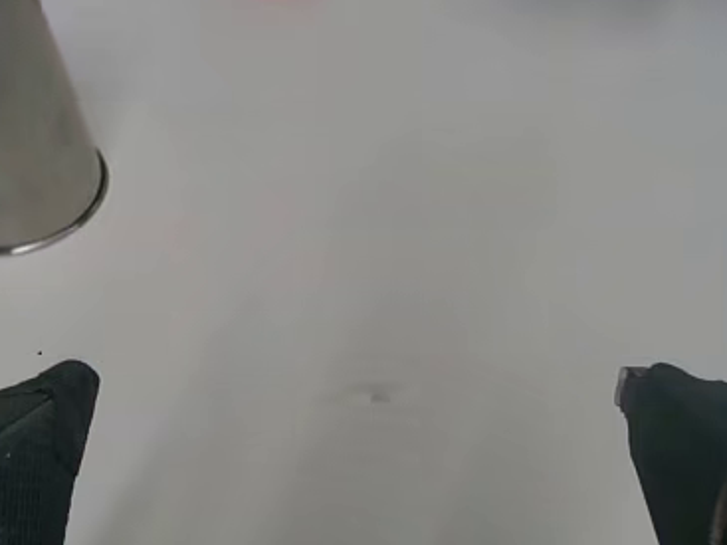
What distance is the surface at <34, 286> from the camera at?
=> approx. 9 inches
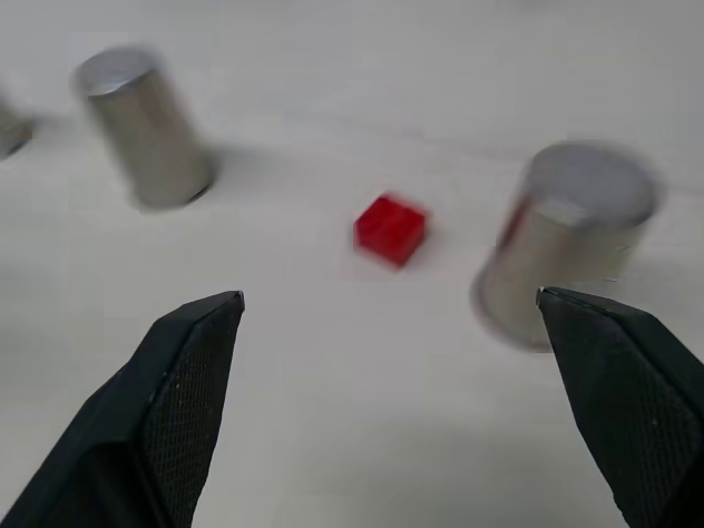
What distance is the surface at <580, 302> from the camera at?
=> approx. 3 inches
